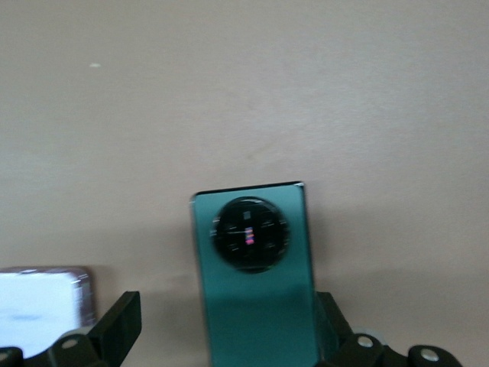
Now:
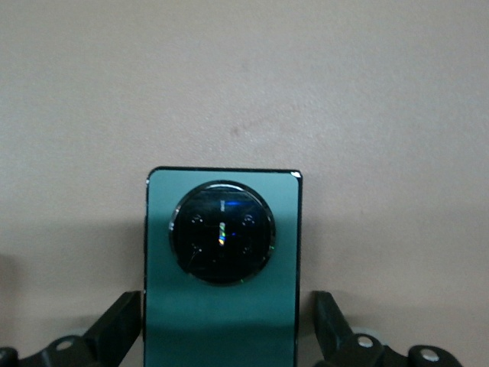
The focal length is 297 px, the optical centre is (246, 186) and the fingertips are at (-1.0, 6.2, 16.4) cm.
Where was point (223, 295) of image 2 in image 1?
[256, 280]
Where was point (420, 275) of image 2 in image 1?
[414, 249]
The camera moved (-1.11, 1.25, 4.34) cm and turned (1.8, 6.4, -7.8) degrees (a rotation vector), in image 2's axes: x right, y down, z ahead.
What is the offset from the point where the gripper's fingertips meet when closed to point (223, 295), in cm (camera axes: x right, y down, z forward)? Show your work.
In image 1: (256, 280)
Lens distortion: small
Without the rotation = (256, 280) rotated by (-1.8, -6.4, 7.8) degrees = (209, 289)
Shift in x = 209 - 223 = -14 px
Pixels from centre = 209 - 246 = -37 px
Depth = (focal length * move right - pixels from centre * move ahead) / shift = (297 * (-1.11) - (-37) * 4.34) / (-14) = (-329.67 - (-160.58)) / (-14) = -169.09 / (-14) = 12.1 cm
Right of the camera = (x - centre x) * depth / focal length = (223 - 246) * 12.1 / 297 = -0.9 cm
Down from the camera = (y - centre y) * depth / focal length = (295 - 186) * 12.1 / 297 = 4.4 cm
From the fingertips = (right, down, depth) - fingertips = (-0.9, 4.4, 12.1) - (-1.0, 6.2, 16.4) = (0.1, -1.8, -4.3) cm
Is that point where the fingertips would close? no
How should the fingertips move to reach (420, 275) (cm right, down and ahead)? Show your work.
In image 1: (414, 249)
Lens distortion: small
Without the rotation = (414, 249) rotated by (-1.8, -6.4, 7.8) degrees = (364, 274)
Shift in x = 364 - 420 = -56 px
Pixels from centre = 364 - 246 = 118 px
Depth = (focal length * move right - pixels from centre * move ahead) / shift = (297 * (-1.11) - 118 * 4.34) / (-56) = (-329.67 - 512.12) / (-56) = -841.79 / (-56) = 15.0 cm
Right of the camera = (x - centre x) * depth / focal length = (420 - 246) * 15.0 / 297 = 8.8 cm
Down from the camera = (y - centre y) * depth / focal length = (275 - 186) * 15.0 / 297 = 4.5 cm
From the fingertips = (right, down, depth) - fingertips = (8.8, 4.5, 15.0) - (-1.0, 6.2, 16.4) = (9.8, -1.7, -1.4) cm
Is that point where the fingertips would close? no
